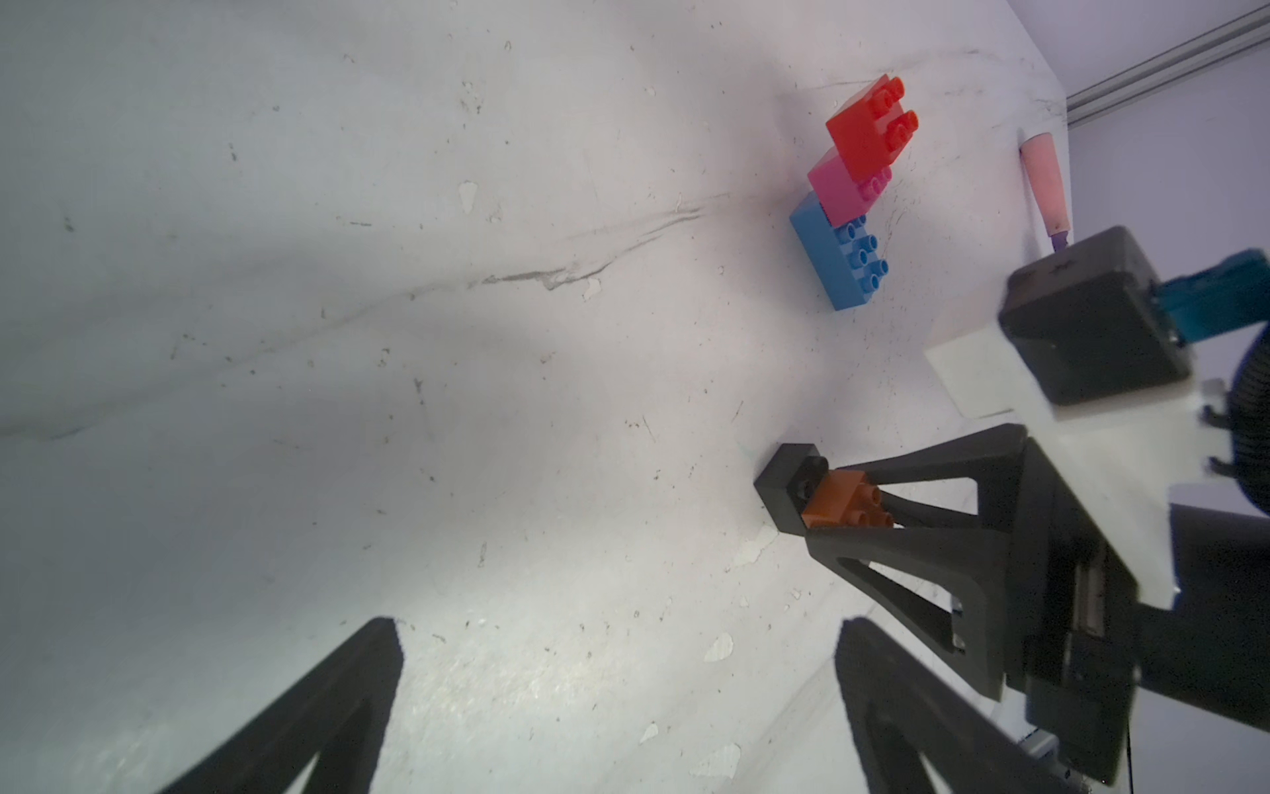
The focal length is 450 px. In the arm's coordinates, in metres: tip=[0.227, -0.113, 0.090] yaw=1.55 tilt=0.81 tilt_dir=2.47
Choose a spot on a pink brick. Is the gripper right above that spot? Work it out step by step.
Pink brick: pixel (848, 196)
Going straight down, the gripper lands at: (512, 573)
Error right in the image ≈ 0.156 m
Error up in the image ≈ 0.161 m
Image right, in the arm's axes = (cos(yaw), sin(yaw)) = (cos(1.55), sin(1.55)) = (0.021, 1.000)
Image up, in the arm's axes = (-sin(yaw), cos(yaw)) = (-1.000, 0.021)
Move = error right × image right + error up × image up = 0.156 × (0.021, 1.000) + 0.161 × (-1.000, 0.021) = (-0.158, 0.159) m
Goal = tip + move = (0.227, -0.113) + (-0.158, 0.159) = (0.069, 0.046) m
Length of the move = √((-0.158)² + 0.159²) = 0.224 m
Lined up (within 0.02 m)? 0.224 ≥ 0.02, so no
